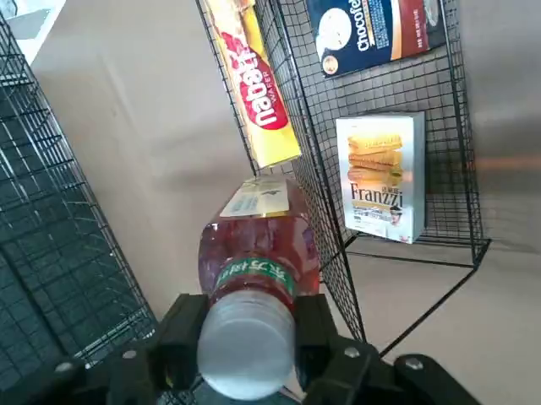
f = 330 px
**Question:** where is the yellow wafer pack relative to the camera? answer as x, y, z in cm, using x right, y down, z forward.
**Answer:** (-1.6, -9.8, 24.7)

